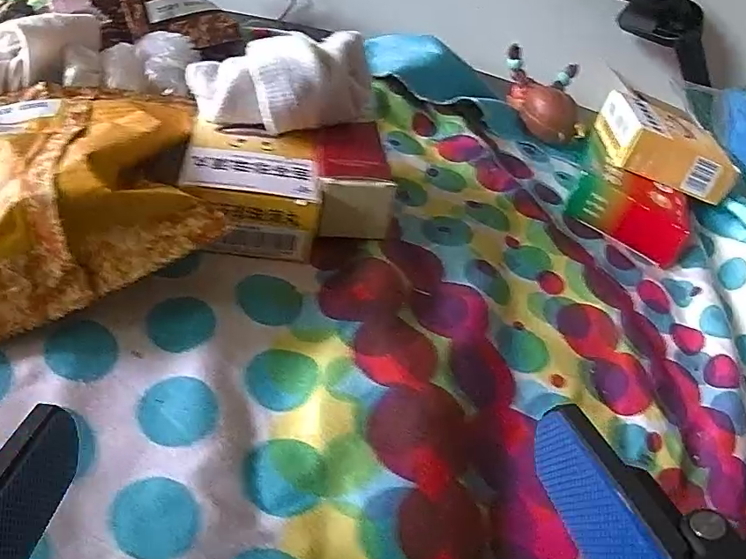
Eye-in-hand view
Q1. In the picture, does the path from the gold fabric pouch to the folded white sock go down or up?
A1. up

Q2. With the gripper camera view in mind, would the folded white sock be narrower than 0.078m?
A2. yes

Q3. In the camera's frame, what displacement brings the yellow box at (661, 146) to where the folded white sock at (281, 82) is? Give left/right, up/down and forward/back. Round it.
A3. 0.22m to the left, then 0.00m up, then 0.06m back

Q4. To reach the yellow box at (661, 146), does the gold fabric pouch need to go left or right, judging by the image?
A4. right

